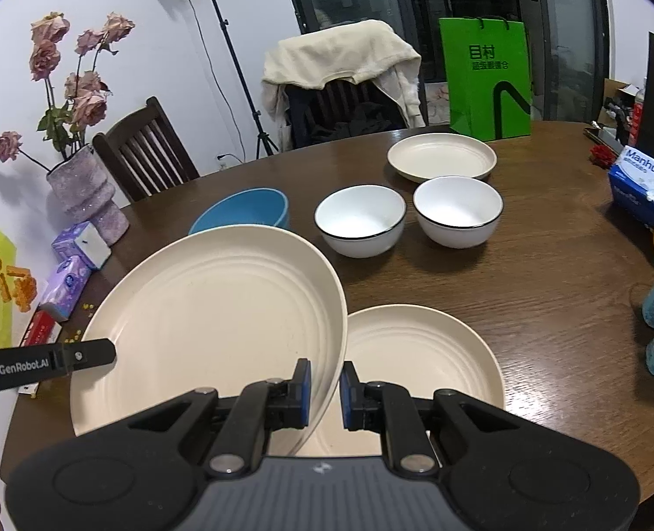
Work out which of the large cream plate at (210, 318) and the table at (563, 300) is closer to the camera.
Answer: the large cream plate
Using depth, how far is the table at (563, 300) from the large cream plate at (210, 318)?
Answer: 372 mm
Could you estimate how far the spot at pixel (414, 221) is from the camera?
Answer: 463 mm
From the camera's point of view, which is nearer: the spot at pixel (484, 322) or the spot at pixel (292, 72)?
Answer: the spot at pixel (484, 322)
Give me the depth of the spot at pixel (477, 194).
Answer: 407 mm
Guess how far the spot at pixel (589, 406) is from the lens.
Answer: 217 mm
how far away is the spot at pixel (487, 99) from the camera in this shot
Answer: 554 mm
